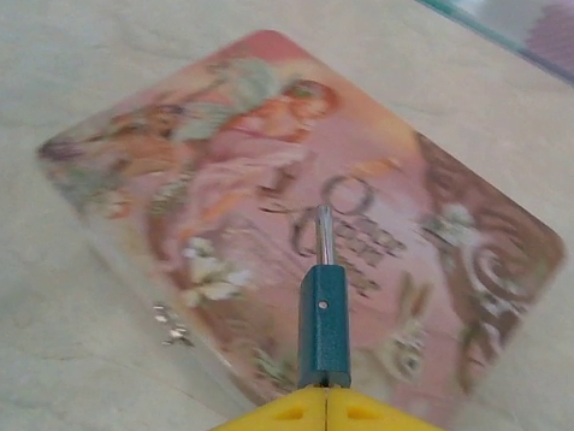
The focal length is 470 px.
Query: The point at (572, 3) is it farther from camera than the point at (89, 296)? Write 1 for yes and 0 for no.
Result: 1
Query: I'd like to know the distance between the point at (193, 289) and the point at (89, 296). [centimeters] No need to be exact.
Result: 12 centimetres.
Query: Which is farther from the spot the photo was taken from, the point at (193, 289) or the point at (69, 52)?
Result: The point at (69, 52).
